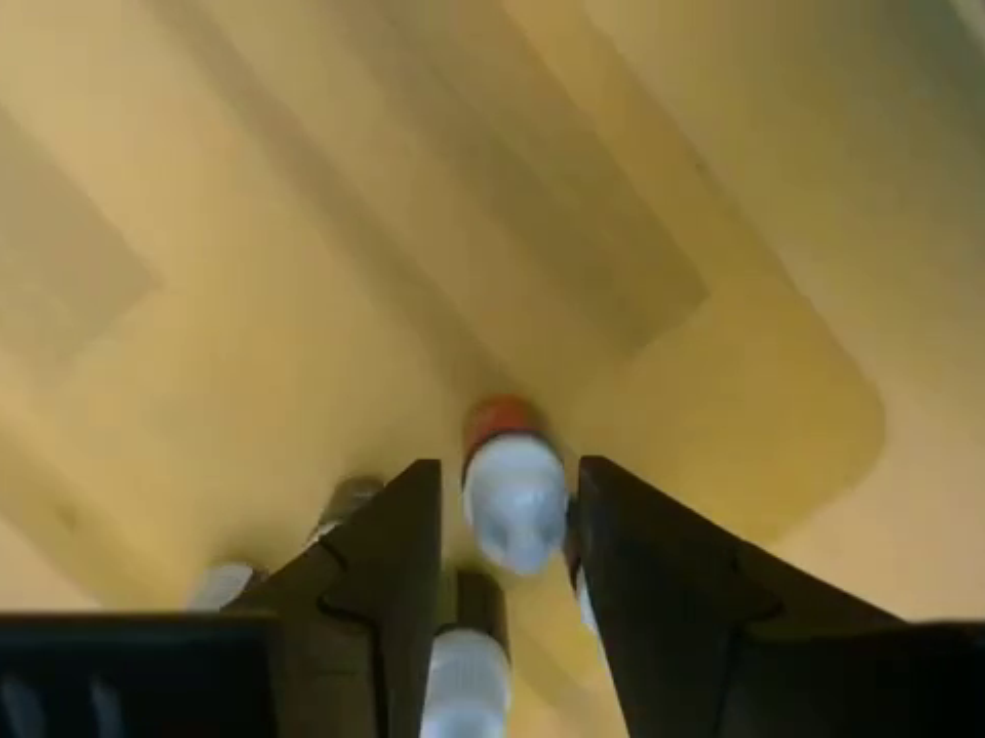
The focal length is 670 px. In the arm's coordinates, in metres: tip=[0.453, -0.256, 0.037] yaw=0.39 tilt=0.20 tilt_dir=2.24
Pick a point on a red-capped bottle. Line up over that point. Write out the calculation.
Red-capped bottle: at (509, 493)
Where the gripper would land: (516, 491)
Offset right in the picture: about -0.001 m
Offset up in the picture: about 0.000 m
Picture right, in the arm's axes = (cos(yaw), sin(yaw)) = (cos(0.39), sin(0.39)) = (0.925, 0.380)
Picture up, in the arm's axes = (-sin(yaw), cos(yaw)) = (-0.380, 0.925)
Move = offset right * picture right + offset up * picture up = -0.001 * (0.925, 0.380) + 0.000 * (-0.380, 0.925) = (-0.001, 0.000) m
New position = tip + move = (0.453, -0.256) + (-0.001, 0.000) = (0.452, -0.256) m
Length of the move = sqrt((-0.001)^2 + 0.000^2) = 0.001 m
Lined up before moving (within 0.02 m)? 0.001 < 0.02, so yes
